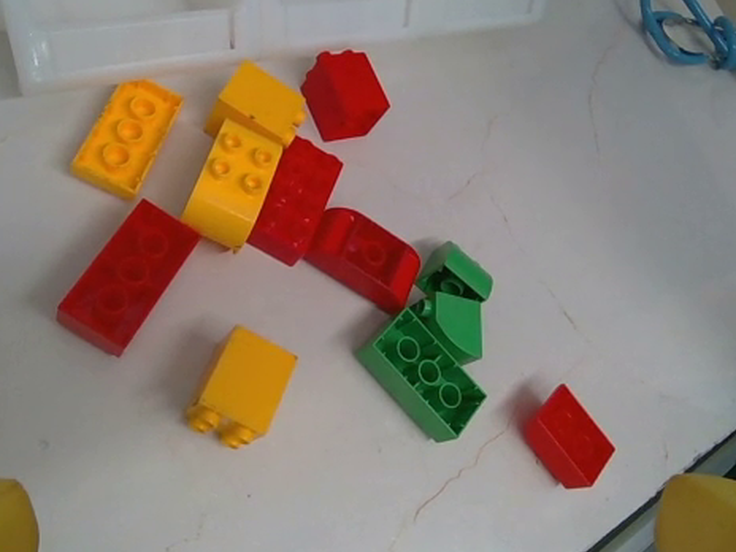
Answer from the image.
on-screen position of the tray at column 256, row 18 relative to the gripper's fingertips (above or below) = Above.
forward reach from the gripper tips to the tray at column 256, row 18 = 276 mm.
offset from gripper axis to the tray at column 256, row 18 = Left by 44 mm, then up by 54 mm.
